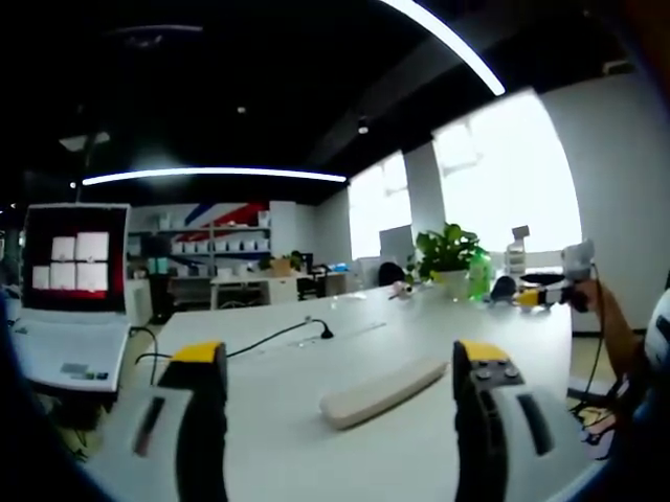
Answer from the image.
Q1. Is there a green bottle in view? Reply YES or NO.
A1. YES

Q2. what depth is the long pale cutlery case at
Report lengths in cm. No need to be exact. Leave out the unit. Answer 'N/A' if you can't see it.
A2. 26

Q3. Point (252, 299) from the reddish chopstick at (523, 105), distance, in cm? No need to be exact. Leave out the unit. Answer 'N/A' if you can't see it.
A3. N/A

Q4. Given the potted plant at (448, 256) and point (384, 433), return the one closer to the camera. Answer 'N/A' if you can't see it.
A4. point (384, 433)

